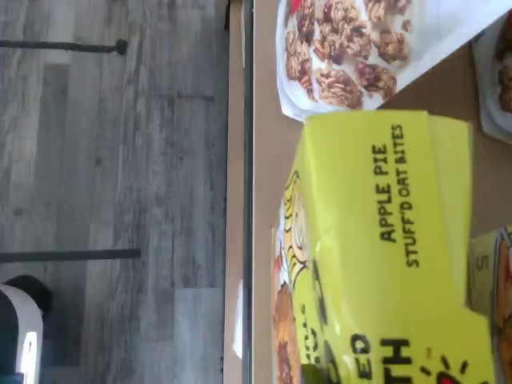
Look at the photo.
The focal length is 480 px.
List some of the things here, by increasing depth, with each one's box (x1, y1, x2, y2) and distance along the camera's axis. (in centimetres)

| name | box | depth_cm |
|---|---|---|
| white granola snack bag | [276, 0, 512, 121] | 23.3 |
| white granola snack bag | [473, 12, 512, 144] | 30.0 |

